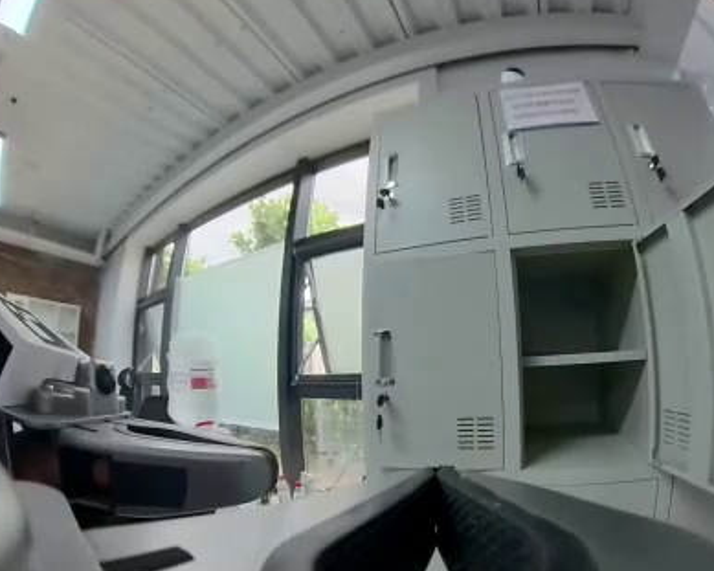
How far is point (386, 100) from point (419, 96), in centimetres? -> 25.1 cm
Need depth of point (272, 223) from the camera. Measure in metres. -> 2.081 m
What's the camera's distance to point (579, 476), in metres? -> 0.294 m
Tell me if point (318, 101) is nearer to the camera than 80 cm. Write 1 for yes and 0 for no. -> 0
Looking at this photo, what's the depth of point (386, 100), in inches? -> 58.3 in
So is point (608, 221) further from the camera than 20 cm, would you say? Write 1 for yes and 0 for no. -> 1
